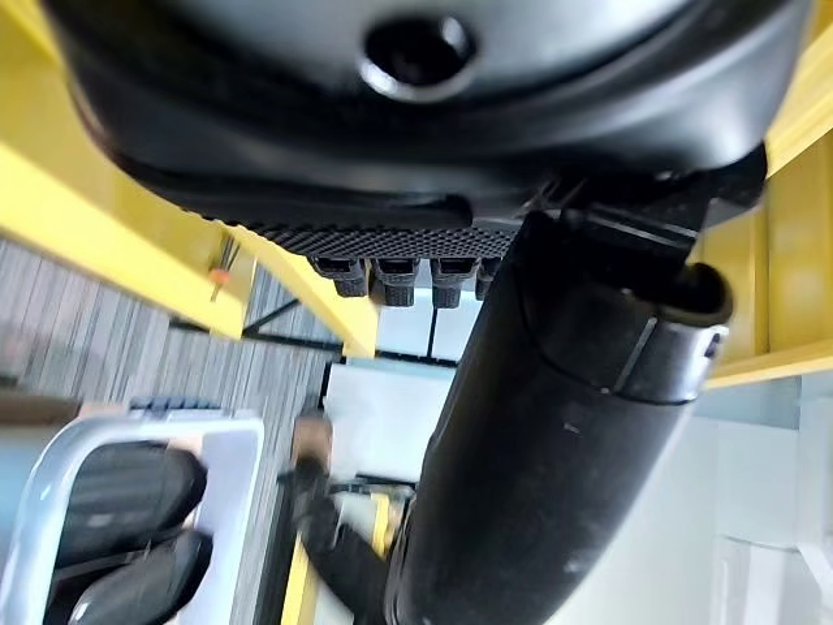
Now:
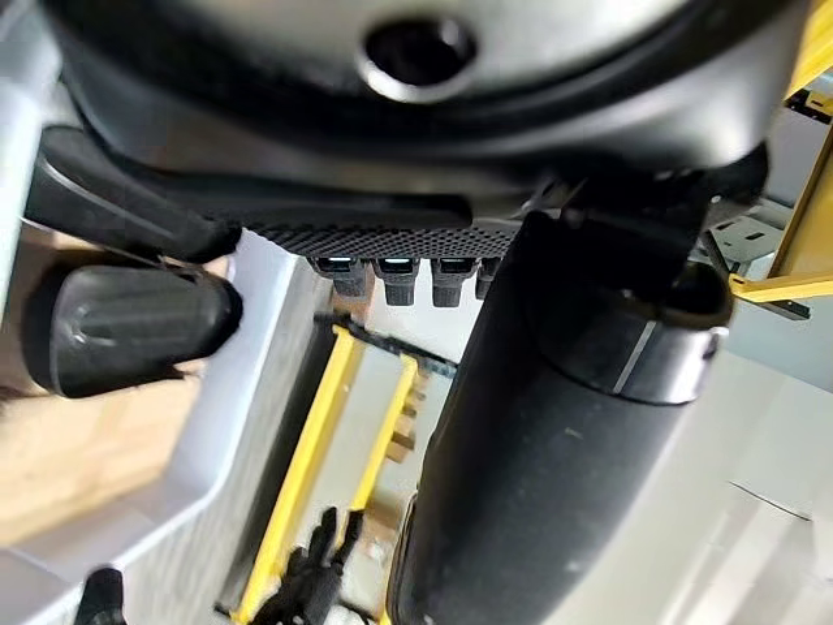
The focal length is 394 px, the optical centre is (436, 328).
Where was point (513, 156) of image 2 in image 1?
on the gripper
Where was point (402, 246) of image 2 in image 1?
on the gripper
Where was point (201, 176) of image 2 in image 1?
on the gripper
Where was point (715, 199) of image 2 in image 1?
on the gripper
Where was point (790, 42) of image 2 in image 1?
on the gripper
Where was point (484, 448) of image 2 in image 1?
on the gripper
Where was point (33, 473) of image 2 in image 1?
out of view
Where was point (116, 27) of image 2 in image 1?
on the gripper
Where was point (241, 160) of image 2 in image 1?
on the gripper
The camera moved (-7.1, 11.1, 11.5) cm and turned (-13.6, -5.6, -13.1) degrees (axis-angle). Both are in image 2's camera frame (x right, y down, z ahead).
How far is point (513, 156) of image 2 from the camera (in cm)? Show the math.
Same point in image 1: it moves with the camera, so can't triangulate
Depth ≈ 4.8 cm
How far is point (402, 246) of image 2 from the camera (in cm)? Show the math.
Same point in image 1: it moves with the camera, so can't triangulate
Depth ≈ 9.3 cm
